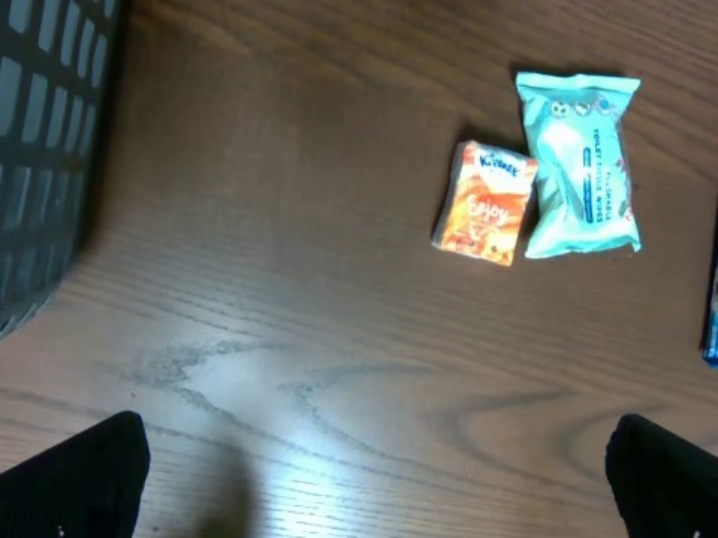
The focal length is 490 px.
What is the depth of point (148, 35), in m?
0.296
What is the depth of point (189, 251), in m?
0.317
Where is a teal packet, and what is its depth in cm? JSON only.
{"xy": [575, 105], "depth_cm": 31.0}
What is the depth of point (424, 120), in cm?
33.0
